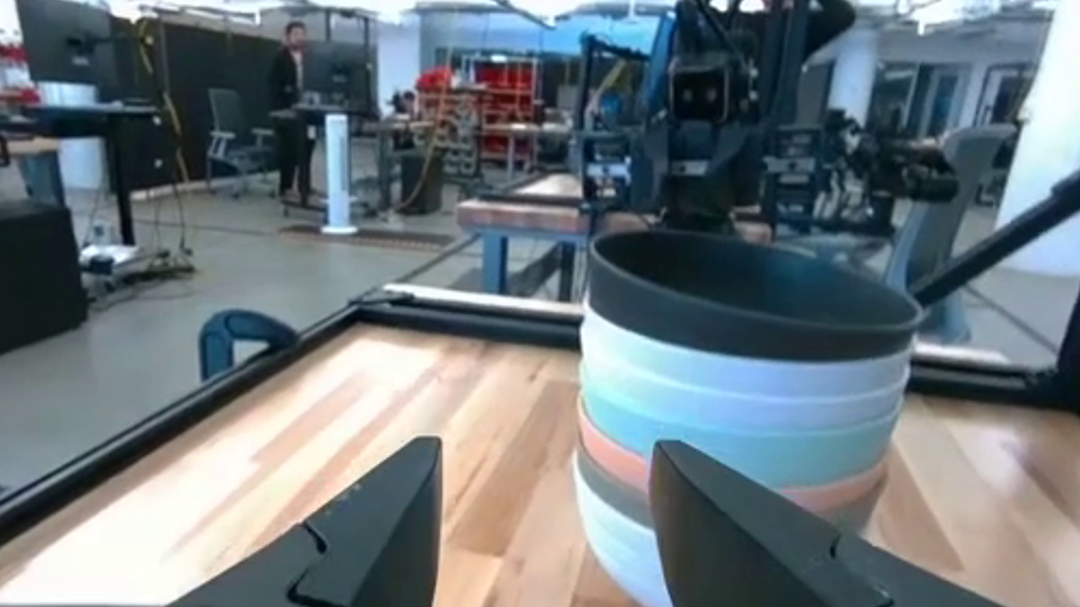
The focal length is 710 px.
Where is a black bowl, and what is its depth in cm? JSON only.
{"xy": [801, 300], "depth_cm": 37.2}
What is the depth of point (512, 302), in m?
0.89
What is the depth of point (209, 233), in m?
5.12
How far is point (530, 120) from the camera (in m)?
5.19
